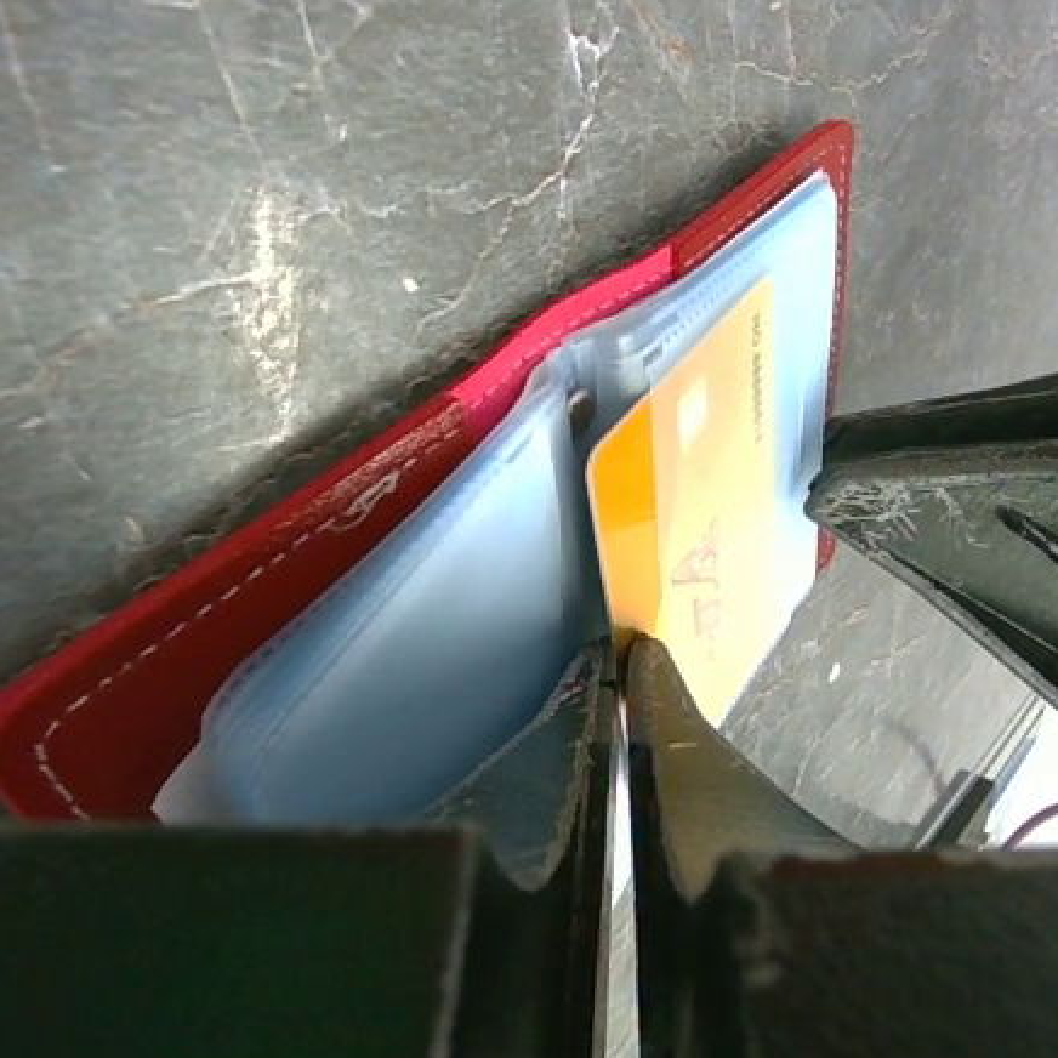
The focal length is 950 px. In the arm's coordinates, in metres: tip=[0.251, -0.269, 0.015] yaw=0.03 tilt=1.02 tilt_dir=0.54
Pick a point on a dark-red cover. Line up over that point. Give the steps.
Dark-red cover: pixel (88, 734)
Spot straight below the gripper: (570, 650)
Error right in the picture ~ -0.073 m
Error up in the picture ~ 0.029 m (as if seen from straight overhead; perspective puts the point's pixel below the landing spot)
Picture right, in the arm's axes = (cos(yaw), sin(yaw)) = (cos(0.03), sin(0.03)) = (1.000, 0.030)
Picture up, in the arm's axes = (-sin(yaw), cos(yaw)) = (-0.030, 1.000)
Move = error right * picture right + error up * picture up = -0.073 * (1.000, 0.030) + 0.029 * (-0.030, 1.000) = (-0.074, 0.027) m
Goal = tip + move = (0.251, -0.269) + (-0.074, 0.027) = (0.177, -0.242) m
Distance to move = sqrt((-0.074)**2 + 0.027**2) = 0.079 m
Lined up already (within 0.02 m)? 0.079 >= 0.02, so no
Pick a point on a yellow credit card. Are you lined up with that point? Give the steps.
Yellow credit card: pixel (680, 479)
Spot straight below the gripper: (570, 650)
Error right in the picture ~ 0.014 m
Error up in the picture ~ 0.028 m
Picture right, in the arm's axes = (cos(yaw), sin(yaw)) = (cos(0.03), sin(0.03)) = (1.000, 0.030)
Picture up, in the arm's axes = (-sin(yaw), cos(yaw)) = (-0.030, 1.000)
Move = error right * picture right + error up * picture up = 0.014 * (1.000, 0.030) + 0.028 * (-0.030, 1.000) = (0.013, 0.028) m
Goal = tip + move = (0.251, -0.269) + (0.013, 0.028) = (0.264, -0.241) m
Distance to move = sqrt(0.013**2 + 0.028**2) = 0.031 m
Lined up (within 0.02 m)? 0.031 >= 0.02, so no
